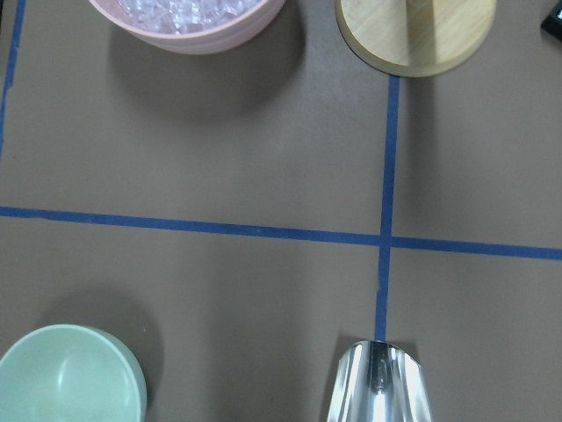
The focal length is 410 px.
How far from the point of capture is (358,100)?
39.6 centimetres

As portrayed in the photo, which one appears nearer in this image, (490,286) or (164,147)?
(490,286)

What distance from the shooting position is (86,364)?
38.7 cm

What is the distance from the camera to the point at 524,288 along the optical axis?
1.195 ft

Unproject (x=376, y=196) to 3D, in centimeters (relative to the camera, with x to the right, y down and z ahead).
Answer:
(8.9, -1.2, 38.5)

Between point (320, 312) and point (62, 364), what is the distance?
0.825 feet

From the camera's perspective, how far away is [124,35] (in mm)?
426

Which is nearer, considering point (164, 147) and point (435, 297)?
point (435, 297)

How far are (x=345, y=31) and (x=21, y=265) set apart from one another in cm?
40.0

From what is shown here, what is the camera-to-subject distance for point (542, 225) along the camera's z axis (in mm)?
368

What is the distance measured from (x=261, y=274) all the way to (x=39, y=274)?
0.742 ft

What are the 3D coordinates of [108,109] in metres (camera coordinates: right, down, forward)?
(-0.179, -0.103, 0.419)

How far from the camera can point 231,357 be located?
0.382 m

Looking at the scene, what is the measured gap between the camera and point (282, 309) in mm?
382

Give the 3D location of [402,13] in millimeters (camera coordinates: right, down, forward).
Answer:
(113, -185, 382)

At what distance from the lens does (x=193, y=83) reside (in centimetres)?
41.4

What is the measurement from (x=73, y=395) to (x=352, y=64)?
42.0 cm

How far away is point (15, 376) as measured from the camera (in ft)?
1.182

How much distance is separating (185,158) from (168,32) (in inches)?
4.65

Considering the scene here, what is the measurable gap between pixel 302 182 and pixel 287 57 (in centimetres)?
12.8
